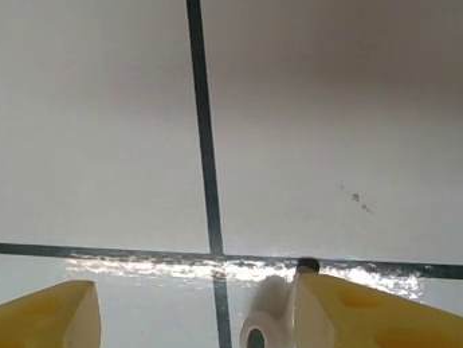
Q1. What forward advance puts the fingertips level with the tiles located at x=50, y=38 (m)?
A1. 0.084 m

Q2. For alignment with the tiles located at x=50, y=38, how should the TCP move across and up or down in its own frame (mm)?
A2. left 42 mm and up 21 mm

